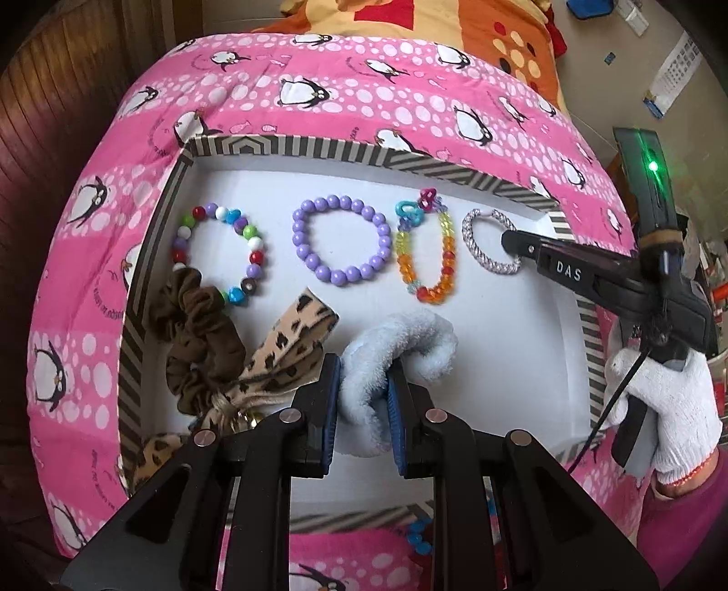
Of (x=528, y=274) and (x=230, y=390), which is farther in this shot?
(x=528, y=274)

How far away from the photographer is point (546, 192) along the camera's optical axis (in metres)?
0.273

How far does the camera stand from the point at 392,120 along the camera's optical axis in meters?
0.238

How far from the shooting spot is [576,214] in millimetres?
281

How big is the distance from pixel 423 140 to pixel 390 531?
32.5 centimetres

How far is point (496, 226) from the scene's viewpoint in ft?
0.730

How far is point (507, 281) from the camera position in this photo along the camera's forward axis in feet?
0.676

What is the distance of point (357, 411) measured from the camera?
3.89 inches

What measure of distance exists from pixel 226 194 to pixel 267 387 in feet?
0.442

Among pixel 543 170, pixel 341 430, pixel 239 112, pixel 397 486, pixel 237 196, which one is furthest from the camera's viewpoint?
pixel 543 170

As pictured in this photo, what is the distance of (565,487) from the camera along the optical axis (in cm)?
4.2

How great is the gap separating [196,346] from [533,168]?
0.388 m

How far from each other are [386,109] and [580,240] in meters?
0.279

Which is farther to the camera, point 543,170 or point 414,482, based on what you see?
point 543,170

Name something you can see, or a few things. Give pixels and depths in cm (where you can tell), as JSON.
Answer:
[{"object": "leopard-print bow", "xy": [291, 345], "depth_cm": 12.1}, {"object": "orange bead bracelet", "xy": [427, 254]}, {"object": "tray", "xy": [318, 148], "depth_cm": 17.2}, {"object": "fluffy pale-blue scrunchie", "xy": [401, 350], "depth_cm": 11.4}, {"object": "purple bead bracelet", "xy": [341, 240]}]

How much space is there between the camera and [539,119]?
30.4 cm

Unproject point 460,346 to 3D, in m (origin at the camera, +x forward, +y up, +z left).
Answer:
(0.178, -0.033, -0.067)

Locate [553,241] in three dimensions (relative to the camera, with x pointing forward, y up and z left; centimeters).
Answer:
(16.7, 4.2, -14.2)
